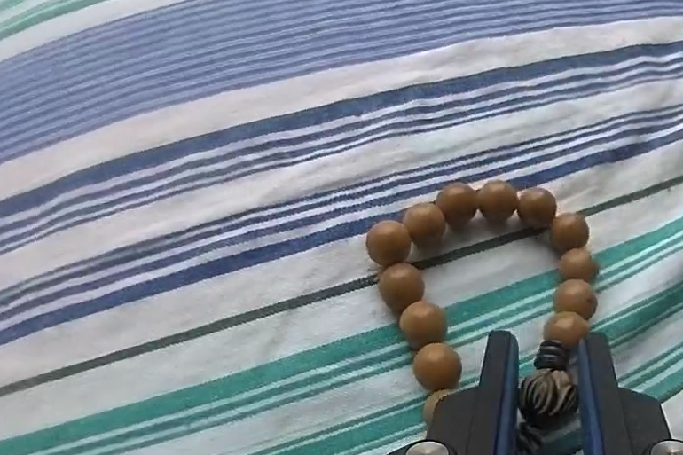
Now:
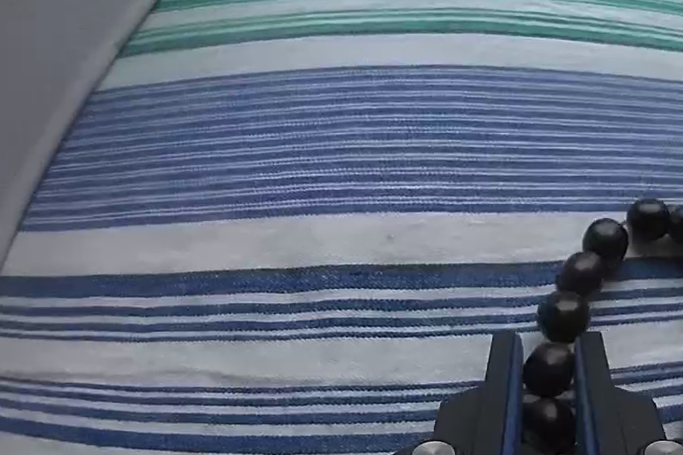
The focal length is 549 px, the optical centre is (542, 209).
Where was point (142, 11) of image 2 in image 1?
out of view
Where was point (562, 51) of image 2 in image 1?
[101, 10]
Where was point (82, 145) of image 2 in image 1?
out of view
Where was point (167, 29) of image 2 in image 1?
out of view
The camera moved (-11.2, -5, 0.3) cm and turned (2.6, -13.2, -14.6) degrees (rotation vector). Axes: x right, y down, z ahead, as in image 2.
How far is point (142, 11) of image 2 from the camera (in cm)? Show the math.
Match in image 1: out of view, so can't triangulate
Depth by eye ≈ 14.9 cm
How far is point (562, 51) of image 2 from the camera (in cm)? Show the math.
Match in image 1: (101, 10)
Lens distortion: too large to triangulate
Depth by eye ≈ 18.1 cm
